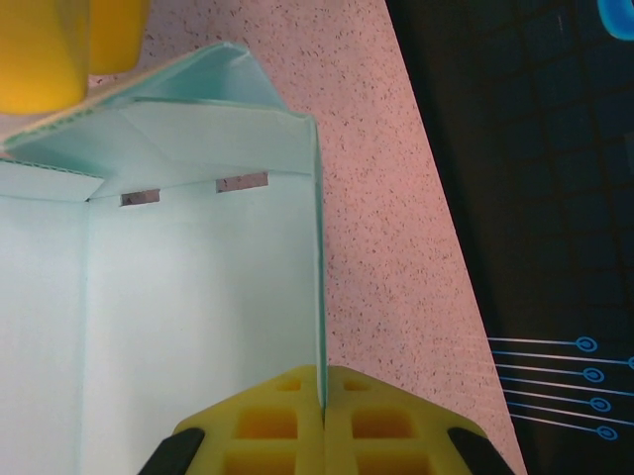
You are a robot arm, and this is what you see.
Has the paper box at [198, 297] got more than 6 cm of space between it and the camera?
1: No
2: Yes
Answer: 2
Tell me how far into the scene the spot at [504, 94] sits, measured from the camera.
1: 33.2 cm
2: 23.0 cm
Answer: 1
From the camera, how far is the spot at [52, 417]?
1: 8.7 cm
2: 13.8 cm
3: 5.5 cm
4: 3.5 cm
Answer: 2
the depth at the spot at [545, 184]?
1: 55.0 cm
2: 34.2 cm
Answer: 2
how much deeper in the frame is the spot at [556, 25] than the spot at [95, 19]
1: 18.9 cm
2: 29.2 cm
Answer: 1
